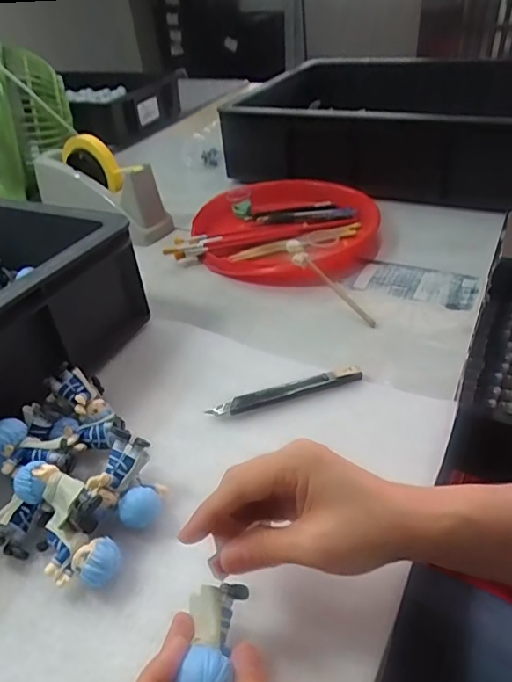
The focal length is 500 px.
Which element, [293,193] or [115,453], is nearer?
[115,453]

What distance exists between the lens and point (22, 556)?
1.089 feet

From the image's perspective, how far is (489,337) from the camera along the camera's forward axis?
2.743 feet

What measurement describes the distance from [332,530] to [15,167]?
2.577 feet

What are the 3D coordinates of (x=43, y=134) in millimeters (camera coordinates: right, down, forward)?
(-364, -355, 850)

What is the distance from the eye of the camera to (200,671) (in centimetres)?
22.8

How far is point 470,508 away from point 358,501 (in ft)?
0.21

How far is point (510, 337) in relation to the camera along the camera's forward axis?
2.726ft

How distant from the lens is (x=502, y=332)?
845 millimetres

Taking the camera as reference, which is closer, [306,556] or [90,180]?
[306,556]

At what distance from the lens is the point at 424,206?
2.503ft

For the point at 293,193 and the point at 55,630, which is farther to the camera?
the point at 293,193

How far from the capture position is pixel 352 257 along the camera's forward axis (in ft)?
2.07

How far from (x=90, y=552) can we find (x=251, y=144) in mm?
711

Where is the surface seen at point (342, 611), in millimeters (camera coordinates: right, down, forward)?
(51, 158, 291)

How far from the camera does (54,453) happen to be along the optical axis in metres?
0.36

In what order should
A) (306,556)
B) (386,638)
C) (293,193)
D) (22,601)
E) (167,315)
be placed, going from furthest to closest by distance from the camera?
1. (293,193)
2. (167,315)
3. (22,601)
4. (386,638)
5. (306,556)

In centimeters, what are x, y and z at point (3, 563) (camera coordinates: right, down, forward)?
(-16.9, 14.9, 33.1)

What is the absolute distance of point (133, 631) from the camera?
292 mm

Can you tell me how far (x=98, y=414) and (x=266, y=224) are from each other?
39.6 cm

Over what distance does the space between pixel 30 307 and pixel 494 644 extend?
1.636ft

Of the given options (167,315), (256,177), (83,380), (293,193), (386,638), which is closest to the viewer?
(386,638)

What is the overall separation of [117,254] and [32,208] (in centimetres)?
11.5
